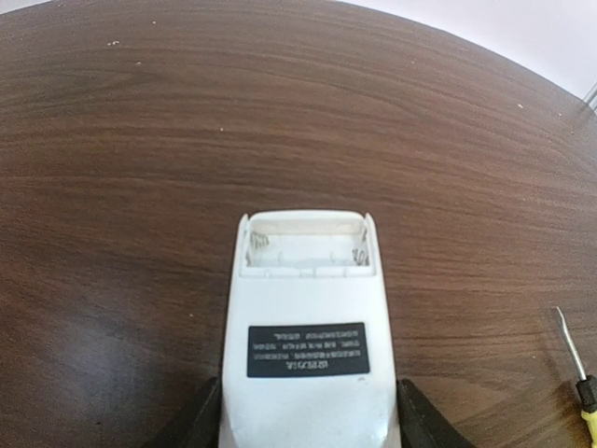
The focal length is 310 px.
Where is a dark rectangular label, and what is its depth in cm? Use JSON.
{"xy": [301, 350], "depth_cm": 8.3}
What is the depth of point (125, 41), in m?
0.20
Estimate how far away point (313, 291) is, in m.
0.10
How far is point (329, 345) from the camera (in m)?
0.08
